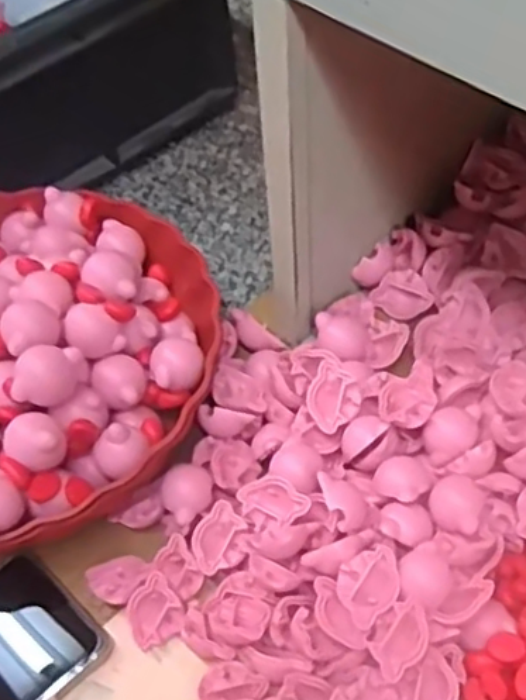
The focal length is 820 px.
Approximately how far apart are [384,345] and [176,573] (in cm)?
17.4

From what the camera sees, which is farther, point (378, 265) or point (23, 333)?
point (378, 265)

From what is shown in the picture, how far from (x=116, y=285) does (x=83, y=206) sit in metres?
0.089

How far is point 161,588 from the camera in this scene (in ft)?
1.290

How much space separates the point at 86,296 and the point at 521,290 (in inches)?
9.71

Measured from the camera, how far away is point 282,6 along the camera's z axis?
1.121ft

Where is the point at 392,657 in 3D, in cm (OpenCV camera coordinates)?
(5.9, 14.0, 35.1)

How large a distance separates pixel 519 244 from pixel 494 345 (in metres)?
0.070

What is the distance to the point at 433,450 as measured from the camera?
0.410 meters

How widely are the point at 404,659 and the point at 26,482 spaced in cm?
19.5

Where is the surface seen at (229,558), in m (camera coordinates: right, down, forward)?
(-0.017, 0.106, 0.399)

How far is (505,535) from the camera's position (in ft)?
1.255

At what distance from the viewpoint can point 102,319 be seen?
434 millimetres

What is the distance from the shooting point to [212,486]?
42.0 centimetres

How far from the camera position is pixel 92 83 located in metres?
0.569

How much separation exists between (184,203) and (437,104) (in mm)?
206

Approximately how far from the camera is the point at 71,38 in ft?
1.730

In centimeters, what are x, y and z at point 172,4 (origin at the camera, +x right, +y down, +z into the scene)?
(-5.4, -20.7, 54.8)

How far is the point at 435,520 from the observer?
38.8 centimetres
